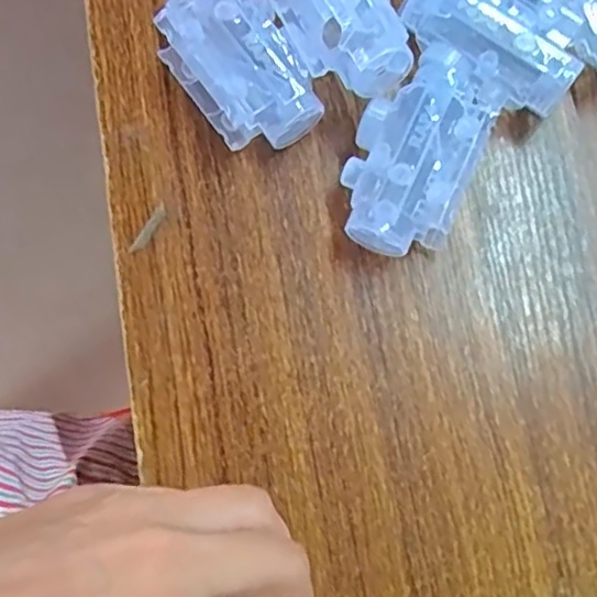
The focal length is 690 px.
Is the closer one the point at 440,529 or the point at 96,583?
the point at 96,583

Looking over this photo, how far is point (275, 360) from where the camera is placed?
0.847 feet

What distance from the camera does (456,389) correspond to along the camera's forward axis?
257 mm

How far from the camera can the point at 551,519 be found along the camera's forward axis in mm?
249

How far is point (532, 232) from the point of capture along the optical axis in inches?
10.45

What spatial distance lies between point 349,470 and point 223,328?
0.229ft

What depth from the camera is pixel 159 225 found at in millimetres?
264

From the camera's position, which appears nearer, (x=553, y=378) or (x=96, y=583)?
(x=96, y=583)

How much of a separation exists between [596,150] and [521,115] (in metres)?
0.03

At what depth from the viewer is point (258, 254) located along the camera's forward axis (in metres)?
0.26

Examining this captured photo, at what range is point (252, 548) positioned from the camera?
0.20m

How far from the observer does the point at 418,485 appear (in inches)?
9.91

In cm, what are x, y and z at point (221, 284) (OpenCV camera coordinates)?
(-2.9, -0.6, 26.2)

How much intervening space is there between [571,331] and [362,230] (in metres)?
0.09

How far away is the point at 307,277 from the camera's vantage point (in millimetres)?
262

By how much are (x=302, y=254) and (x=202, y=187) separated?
0.05 meters

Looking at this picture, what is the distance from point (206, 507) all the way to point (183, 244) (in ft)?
0.33

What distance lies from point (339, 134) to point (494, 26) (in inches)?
2.73

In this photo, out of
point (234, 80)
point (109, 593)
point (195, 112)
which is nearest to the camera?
point (109, 593)

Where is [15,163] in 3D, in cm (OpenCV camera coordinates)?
(-40.7, -19.6, 99.9)

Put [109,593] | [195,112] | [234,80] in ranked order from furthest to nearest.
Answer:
1. [195,112]
2. [234,80]
3. [109,593]

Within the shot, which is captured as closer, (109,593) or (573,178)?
(109,593)

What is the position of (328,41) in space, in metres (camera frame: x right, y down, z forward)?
(0.011, -0.092, 0.243)
